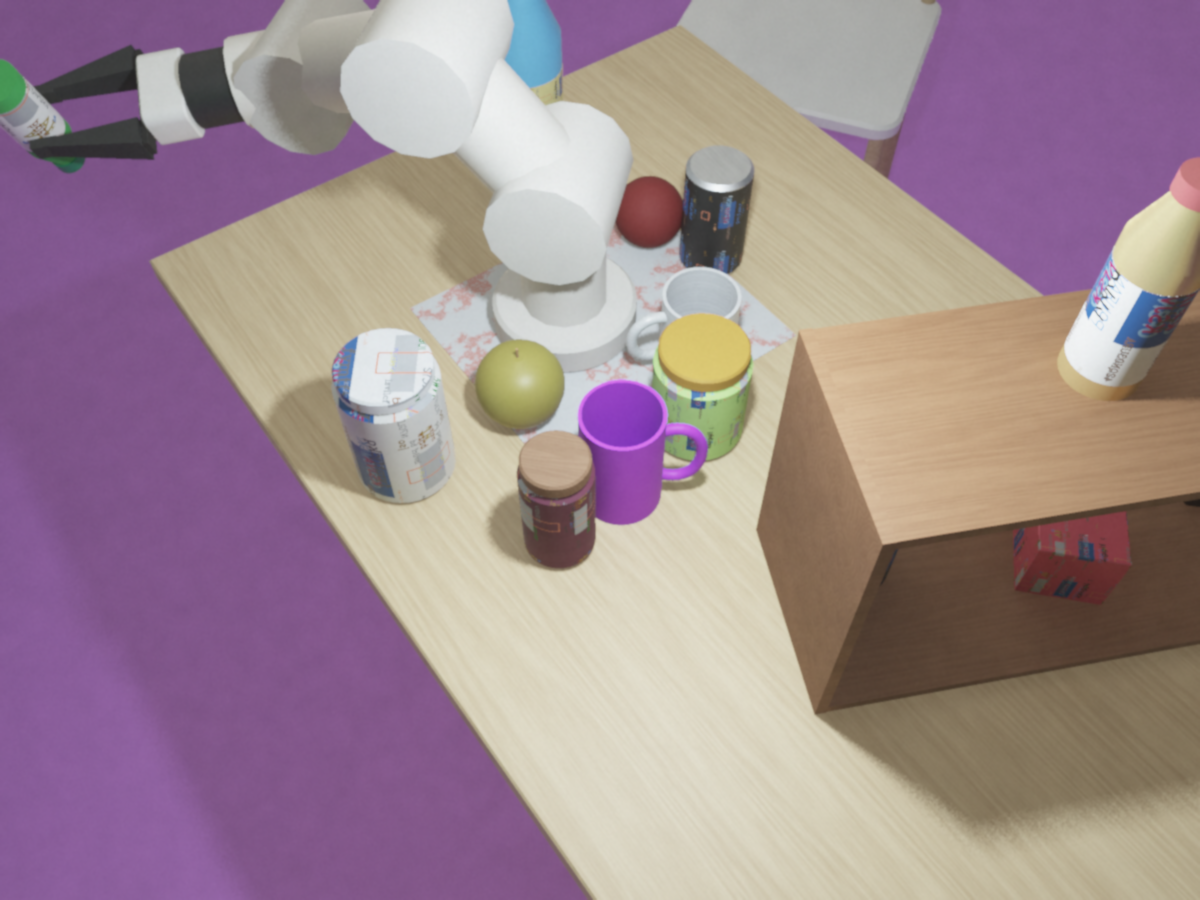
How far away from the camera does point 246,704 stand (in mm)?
1707

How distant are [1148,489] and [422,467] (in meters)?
0.552

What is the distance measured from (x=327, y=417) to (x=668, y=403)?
0.326 metres

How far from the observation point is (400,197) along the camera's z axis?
47.32 inches

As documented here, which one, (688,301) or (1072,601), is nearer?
(1072,601)

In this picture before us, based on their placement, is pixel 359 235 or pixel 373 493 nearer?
pixel 373 493

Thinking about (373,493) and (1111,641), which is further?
(373,493)

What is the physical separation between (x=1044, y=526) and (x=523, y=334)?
1.601 feet

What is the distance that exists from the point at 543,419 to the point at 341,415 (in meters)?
0.187

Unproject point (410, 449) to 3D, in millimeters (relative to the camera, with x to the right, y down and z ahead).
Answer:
(-157, 0, 902)

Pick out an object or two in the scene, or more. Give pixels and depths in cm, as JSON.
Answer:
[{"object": "bottle", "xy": [31, 116], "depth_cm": 99.6}, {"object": "can", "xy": [715, 208], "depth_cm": 104.7}]

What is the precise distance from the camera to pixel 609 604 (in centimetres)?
90.8

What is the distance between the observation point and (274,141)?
103.7 centimetres

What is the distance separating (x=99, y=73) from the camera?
102.7 cm

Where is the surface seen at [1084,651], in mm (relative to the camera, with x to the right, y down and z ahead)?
(387, 161, 872)

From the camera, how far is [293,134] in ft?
3.361

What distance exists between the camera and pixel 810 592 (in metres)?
0.810

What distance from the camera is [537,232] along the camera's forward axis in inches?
36.35
